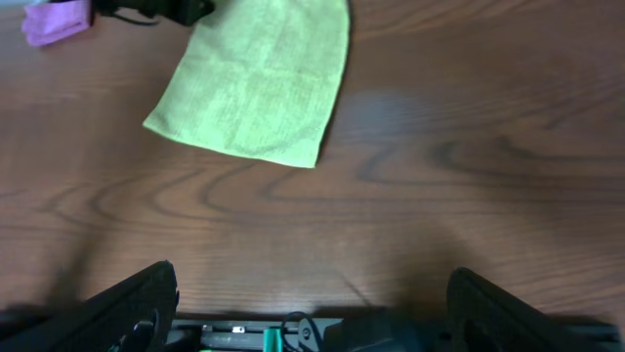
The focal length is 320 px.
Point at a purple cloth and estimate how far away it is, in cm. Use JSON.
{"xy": [55, 20], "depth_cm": 66.2}
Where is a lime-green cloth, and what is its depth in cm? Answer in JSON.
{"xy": [246, 104], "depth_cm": 49.1}
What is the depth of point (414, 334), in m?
0.21
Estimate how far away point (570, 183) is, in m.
0.35
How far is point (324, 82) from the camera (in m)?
0.47
